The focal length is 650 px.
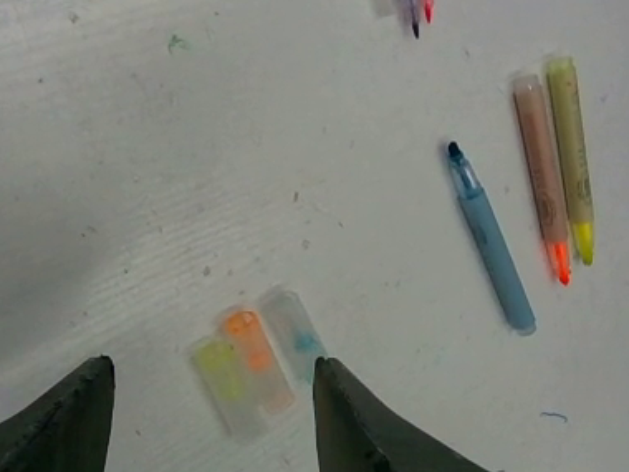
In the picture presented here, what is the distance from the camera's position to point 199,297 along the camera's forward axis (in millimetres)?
225

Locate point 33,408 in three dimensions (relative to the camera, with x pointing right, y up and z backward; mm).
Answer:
(-46, -28, -102)

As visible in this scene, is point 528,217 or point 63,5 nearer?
point 63,5

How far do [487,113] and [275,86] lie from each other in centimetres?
10.8

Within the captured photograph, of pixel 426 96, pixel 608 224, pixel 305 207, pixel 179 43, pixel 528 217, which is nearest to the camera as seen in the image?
pixel 179 43

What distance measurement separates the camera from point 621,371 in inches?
15.07

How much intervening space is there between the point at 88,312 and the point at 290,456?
0.345 ft

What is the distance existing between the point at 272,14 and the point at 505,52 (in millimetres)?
119

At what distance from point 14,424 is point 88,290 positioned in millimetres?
109

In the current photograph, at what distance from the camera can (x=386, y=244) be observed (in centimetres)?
27.0

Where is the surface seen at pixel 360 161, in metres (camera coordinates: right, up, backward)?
(0.017, 0.029, -0.256)

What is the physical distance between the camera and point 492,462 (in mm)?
329

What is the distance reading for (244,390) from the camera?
0.789 feet

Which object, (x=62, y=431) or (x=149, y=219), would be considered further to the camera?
(x=149, y=219)

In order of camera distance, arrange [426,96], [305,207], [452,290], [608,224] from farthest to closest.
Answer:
[608,224] → [452,290] → [426,96] → [305,207]

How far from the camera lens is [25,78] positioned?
0.603 ft

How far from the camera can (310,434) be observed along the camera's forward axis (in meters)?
0.261

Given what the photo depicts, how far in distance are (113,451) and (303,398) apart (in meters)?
0.078

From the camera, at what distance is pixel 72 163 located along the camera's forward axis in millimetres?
194

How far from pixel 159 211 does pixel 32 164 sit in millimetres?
43

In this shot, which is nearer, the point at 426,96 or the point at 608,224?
the point at 426,96

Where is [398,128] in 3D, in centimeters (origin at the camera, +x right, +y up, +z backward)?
(3.3, 4.3, -26.5)

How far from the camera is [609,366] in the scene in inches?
14.79
